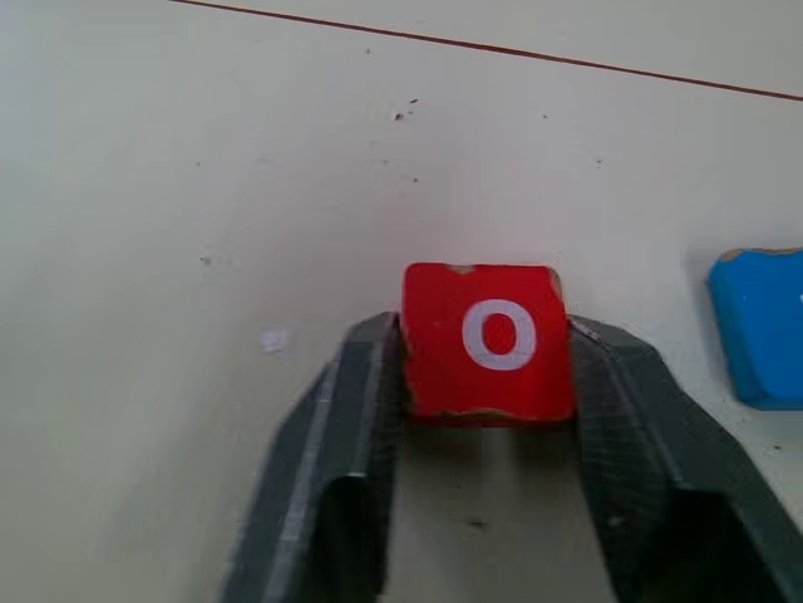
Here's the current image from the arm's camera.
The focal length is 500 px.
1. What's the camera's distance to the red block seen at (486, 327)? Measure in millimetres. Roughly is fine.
About 97 mm.
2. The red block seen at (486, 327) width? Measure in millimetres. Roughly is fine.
31 mm wide.
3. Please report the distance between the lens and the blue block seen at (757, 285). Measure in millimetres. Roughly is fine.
It's about 102 mm away.
